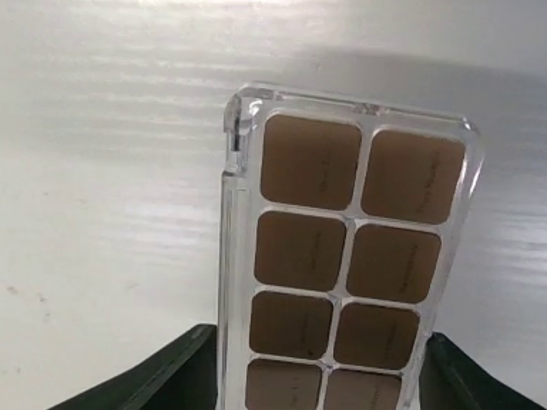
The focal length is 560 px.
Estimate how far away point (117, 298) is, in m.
0.216
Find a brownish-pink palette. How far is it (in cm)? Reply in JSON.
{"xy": [346, 191], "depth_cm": 12.1}
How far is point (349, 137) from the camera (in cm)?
11.5
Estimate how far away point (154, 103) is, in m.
0.177
